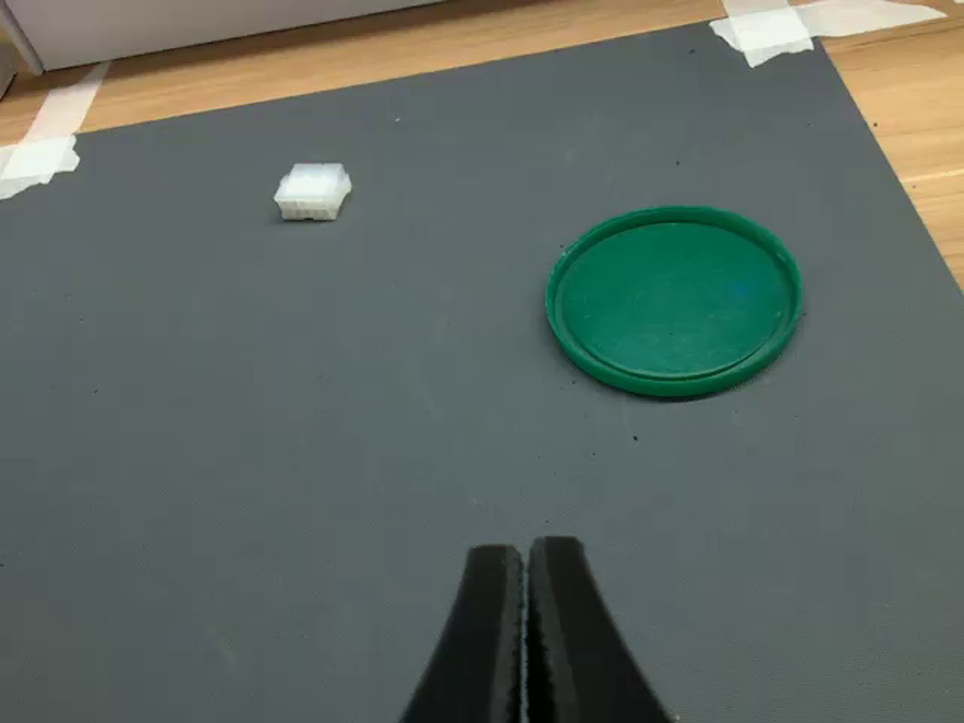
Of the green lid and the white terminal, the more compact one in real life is the white terminal.
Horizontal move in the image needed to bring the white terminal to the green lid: right.
